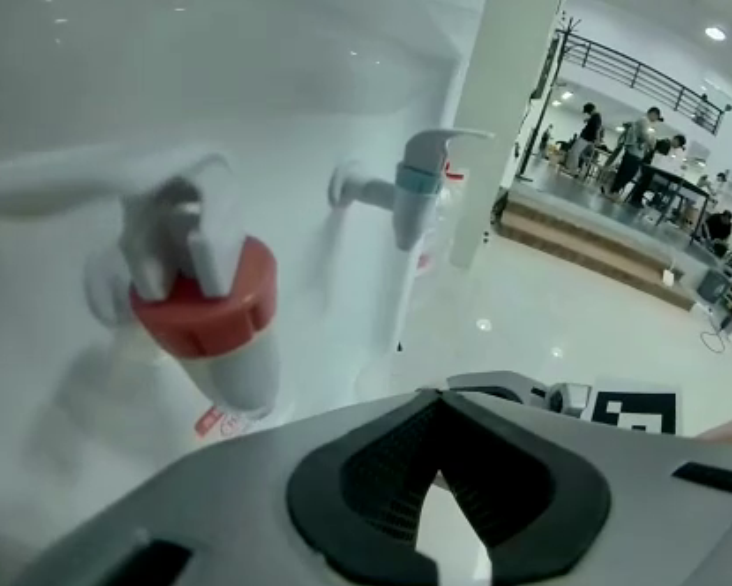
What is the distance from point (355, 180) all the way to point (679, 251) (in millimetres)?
3029

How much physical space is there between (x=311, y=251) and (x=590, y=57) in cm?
791.1

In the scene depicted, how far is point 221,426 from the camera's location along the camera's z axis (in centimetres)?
12.9

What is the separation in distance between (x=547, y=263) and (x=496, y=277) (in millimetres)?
515

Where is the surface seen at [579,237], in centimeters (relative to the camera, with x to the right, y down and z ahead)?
(161.6, -40.3, 157.7)

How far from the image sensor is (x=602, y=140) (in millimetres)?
2993

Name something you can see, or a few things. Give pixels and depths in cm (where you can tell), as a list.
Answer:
- blue-handled tap (417, 182): 11.5 cm
- red-capped tap (205, 325)

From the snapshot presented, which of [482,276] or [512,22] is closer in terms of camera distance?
[512,22]

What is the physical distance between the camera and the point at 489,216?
107.6 cm

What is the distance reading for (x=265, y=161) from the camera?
0.307 feet

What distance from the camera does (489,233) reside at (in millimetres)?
1666

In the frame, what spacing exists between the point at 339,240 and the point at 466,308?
41.69 inches

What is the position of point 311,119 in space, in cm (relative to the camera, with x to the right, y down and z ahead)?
(-2.5, -6.9, 9.7)

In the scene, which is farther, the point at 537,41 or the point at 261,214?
the point at 537,41

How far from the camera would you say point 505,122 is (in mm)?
830

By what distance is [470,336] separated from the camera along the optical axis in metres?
1.007

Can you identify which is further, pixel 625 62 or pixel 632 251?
pixel 625 62

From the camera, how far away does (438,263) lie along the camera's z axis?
1125 mm
